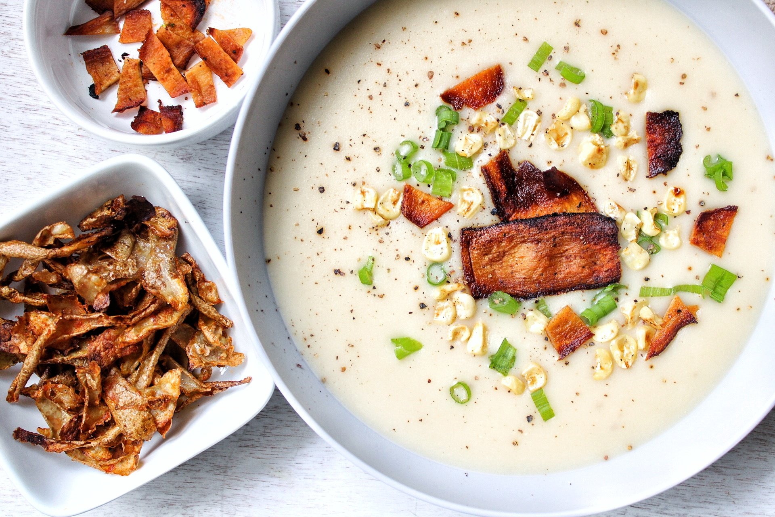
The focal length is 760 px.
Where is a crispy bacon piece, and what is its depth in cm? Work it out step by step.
Pixel: (541, 255)
Endpoints: (463, 263), (618, 249)
Apparent span = √((618 - 463)² + (263 - 249)²) = 156 px
Actual span ≈ 5.0 cm
Distance from the camera = focal length · actual span / apparent span = 760 · 5.0 / 156 = 24.4 cm
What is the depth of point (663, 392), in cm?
25.1
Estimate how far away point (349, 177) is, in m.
0.245
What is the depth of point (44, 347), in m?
0.248
